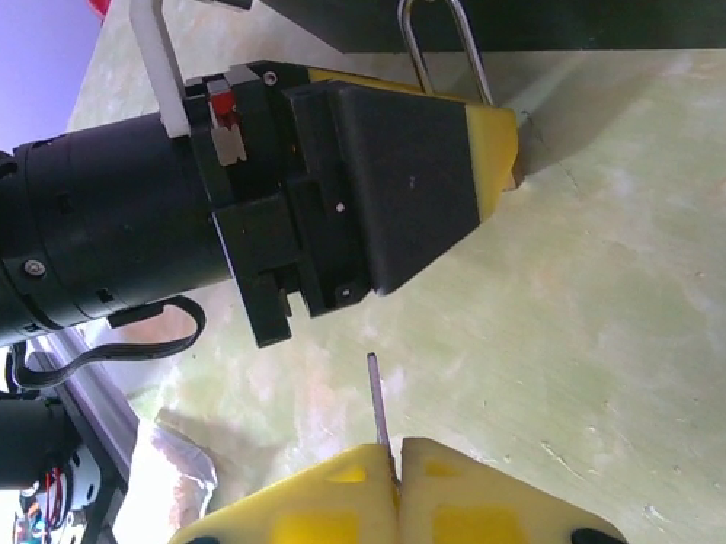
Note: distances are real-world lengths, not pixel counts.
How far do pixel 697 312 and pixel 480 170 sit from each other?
7.1 cm

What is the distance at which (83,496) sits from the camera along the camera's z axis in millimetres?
373

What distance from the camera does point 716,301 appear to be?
150mm

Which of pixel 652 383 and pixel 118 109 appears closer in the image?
pixel 652 383

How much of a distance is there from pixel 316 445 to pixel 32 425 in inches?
10.34

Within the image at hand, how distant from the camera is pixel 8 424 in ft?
1.29

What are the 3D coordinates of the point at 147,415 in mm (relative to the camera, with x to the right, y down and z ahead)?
(-132, 88, 355)

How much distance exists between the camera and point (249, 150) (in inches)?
5.67

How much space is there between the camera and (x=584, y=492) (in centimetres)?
16.6

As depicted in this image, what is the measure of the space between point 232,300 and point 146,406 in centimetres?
10.3

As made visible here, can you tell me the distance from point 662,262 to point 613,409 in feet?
0.15

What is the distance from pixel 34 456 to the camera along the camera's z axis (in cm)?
40.0

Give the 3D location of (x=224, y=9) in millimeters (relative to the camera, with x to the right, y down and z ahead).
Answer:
(-97, -185, 393)

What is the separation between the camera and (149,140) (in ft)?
0.50

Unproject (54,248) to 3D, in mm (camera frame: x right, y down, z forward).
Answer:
(-81, -6, 150)

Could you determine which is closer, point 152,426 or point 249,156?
point 249,156

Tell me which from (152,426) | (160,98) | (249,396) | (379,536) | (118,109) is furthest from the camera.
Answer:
(118,109)

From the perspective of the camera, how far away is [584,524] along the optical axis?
6.5 cm

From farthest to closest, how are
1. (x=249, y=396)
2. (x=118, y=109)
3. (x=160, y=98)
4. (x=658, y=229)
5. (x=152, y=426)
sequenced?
(x=118, y=109) > (x=152, y=426) > (x=249, y=396) > (x=658, y=229) > (x=160, y=98)

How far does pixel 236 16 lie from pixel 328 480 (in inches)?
14.56

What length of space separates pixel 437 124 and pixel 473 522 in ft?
0.34

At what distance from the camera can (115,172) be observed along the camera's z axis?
0.15 metres

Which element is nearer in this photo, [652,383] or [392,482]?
[392,482]
